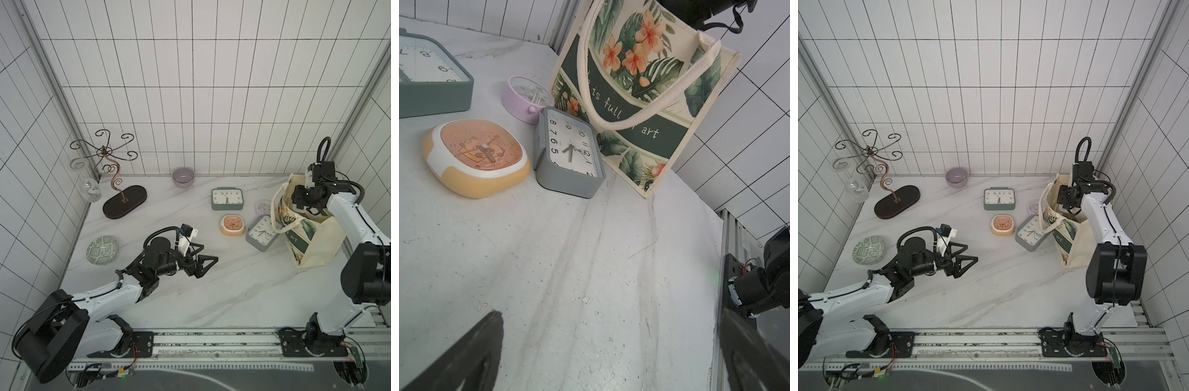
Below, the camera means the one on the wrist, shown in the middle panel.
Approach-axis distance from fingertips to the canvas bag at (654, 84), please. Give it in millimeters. 296 millimeters.
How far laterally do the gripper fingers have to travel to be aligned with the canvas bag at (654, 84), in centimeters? 7.1 centimeters right.
